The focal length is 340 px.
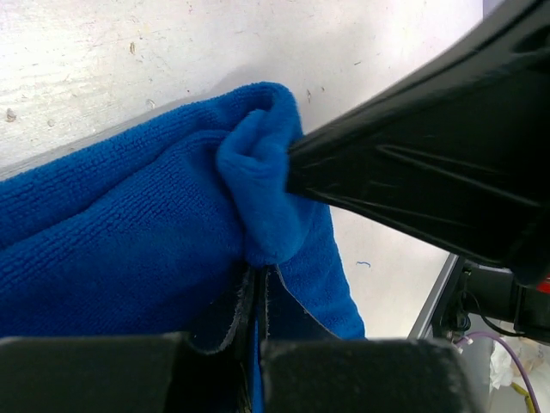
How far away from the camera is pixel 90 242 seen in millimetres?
92

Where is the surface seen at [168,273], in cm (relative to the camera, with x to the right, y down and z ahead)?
(-3.7, 2.1, 11.1)

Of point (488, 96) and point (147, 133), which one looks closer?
point (488, 96)

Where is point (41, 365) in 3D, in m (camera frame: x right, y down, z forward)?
(-0.023, 0.015, 0.031)

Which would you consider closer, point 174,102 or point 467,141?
point 467,141

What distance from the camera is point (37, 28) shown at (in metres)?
0.093

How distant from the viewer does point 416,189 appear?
102 mm

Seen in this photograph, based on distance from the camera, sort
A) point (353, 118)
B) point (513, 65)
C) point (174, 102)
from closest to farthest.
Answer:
point (513, 65) → point (353, 118) → point (174, 102)

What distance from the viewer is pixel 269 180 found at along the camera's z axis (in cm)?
10.9

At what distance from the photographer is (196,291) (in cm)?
12.0

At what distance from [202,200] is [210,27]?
7.4 cm

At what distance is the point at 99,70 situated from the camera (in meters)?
0.105

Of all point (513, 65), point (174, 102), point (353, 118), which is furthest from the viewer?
point (174, 102)

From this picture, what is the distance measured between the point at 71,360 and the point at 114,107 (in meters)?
0.098

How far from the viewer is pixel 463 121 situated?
0.294ft

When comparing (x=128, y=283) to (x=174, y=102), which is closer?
(x=128, y=283)

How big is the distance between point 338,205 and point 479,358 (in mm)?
701

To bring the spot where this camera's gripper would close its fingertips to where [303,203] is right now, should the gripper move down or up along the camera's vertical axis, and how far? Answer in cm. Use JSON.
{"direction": "up", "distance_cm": 2.7}

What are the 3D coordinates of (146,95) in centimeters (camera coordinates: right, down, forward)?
(-4.7, -4.0, 11.7)

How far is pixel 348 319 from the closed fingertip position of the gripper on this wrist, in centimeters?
6.8

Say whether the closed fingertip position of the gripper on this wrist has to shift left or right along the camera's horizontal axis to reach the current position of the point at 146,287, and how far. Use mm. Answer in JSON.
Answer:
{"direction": "left", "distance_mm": 34}

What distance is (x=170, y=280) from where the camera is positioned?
112 mm

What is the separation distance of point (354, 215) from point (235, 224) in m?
0.130

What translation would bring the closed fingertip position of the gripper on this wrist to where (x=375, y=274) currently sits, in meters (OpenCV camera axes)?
(0.086, 0.029, 0.125)

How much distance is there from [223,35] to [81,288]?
11.1 centimetres

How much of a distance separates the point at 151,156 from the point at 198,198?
0.81 inches

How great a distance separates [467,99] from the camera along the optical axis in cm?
8.6
